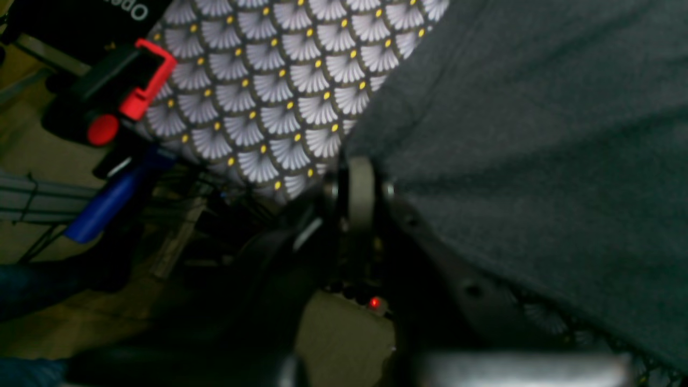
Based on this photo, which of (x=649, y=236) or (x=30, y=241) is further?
(x=30, y=241)

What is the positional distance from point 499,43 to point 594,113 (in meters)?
0.09

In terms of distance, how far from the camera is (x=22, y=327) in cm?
90.7

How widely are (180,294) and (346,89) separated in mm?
987

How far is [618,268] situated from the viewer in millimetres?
207

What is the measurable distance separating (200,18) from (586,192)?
0.32 metres

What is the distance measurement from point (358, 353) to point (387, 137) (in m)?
0.94

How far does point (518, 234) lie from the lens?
20.1 centimetres

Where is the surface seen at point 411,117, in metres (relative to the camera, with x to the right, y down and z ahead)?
(0.044, -0.056, 0.209)

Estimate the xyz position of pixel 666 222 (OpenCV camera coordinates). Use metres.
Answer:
(0.236, 0.019, 0.212)

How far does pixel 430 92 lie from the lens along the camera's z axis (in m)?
0.21

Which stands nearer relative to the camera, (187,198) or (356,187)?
(356,187)

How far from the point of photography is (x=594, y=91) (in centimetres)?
22.4

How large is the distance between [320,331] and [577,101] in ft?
3.11

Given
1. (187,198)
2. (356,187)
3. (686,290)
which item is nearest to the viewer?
(356,187)

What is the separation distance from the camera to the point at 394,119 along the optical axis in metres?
0.21

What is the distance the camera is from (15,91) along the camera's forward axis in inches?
41.63

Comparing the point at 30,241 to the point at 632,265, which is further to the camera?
the point at 30,241

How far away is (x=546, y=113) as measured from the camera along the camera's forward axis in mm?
214

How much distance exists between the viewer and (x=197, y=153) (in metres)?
0.22

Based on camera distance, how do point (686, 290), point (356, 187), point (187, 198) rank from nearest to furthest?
point (356, 187), point (686, 290), point (187, 198)

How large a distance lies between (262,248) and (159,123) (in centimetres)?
20.2

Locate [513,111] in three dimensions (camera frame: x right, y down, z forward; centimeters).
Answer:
(12.1, -6.3, 21.5)
